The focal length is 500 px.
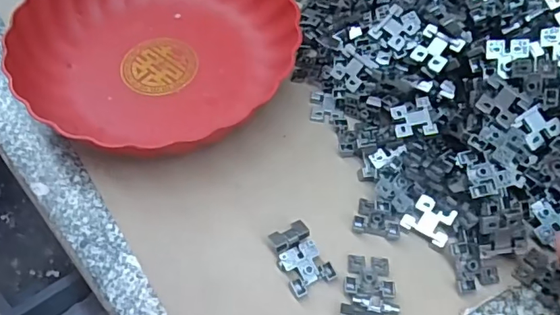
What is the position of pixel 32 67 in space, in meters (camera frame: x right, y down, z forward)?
(-0.222, -0.081, 0.433)

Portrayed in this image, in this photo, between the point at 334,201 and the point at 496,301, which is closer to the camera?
the point at 496,301

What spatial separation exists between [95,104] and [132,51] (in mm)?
71

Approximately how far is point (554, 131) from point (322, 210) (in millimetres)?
166

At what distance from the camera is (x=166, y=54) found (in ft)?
1.54

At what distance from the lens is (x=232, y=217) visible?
1.252ft

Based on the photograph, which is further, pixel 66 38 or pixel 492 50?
pixel 66 38

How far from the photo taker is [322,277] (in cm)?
34.7

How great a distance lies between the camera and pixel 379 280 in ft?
1.14

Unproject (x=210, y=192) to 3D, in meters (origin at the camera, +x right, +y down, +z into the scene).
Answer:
(-0.055, 0.028, 0.394)

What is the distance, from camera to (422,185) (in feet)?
1.23

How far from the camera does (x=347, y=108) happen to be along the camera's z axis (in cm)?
43.1

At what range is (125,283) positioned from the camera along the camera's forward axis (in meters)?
0.34

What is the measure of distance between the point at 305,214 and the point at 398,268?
0.08m

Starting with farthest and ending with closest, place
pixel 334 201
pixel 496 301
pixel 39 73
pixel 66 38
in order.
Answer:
pixel 66 38, pixel 39 73, pixel 334 201, pixel 496 301

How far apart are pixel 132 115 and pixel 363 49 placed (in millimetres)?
204

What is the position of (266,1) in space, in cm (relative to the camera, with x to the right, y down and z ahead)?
(-1.3, -14.3, 47.0)

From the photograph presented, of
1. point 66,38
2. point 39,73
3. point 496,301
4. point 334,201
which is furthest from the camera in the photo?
point 66,38

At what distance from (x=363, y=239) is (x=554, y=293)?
0.410ft

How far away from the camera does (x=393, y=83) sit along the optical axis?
1.307ft

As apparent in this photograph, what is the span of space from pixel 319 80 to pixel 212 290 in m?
0.21

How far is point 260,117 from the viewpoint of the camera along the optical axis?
17.13 inches

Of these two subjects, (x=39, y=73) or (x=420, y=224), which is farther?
(x=39, y=73)
